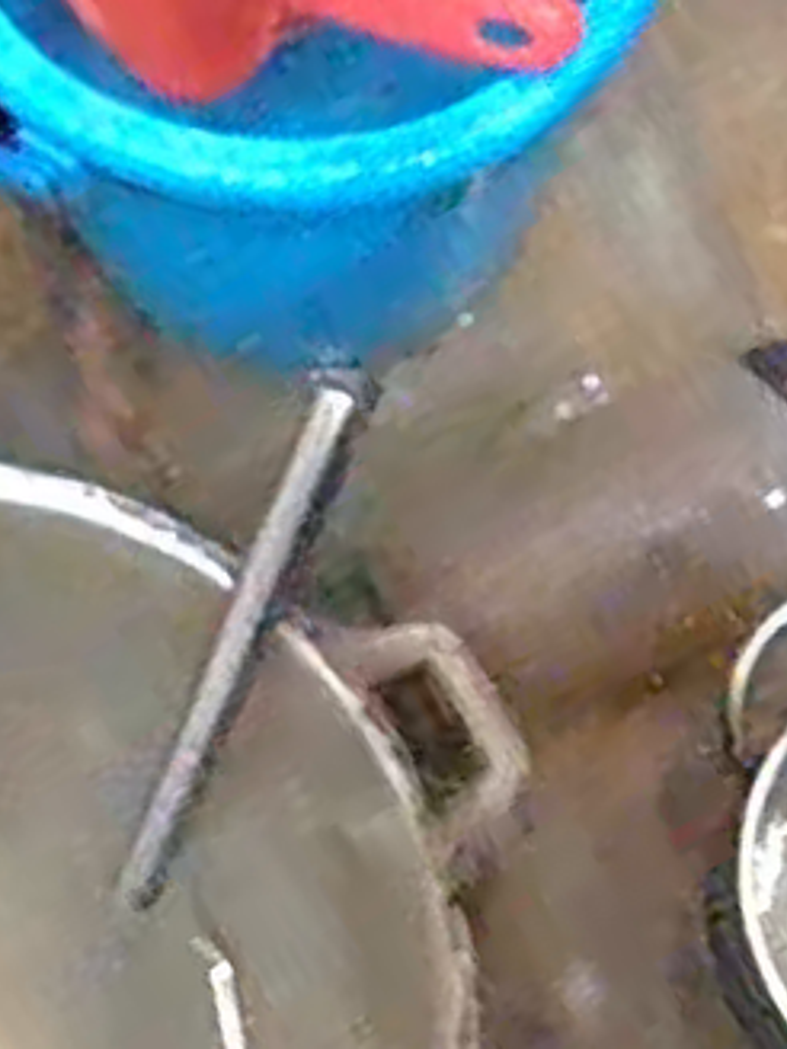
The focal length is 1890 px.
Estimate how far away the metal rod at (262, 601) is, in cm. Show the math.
Opposite edges: (351, 367), (121, 900)
Real size ~ 21.9 cm
Apparent size = sqrt((351 - 121)**2 + (900 - 367)**2) = 581 px
Depth = focal length * real size / apparent size = 1890 * 21.9 / 581 = 71.2 cm
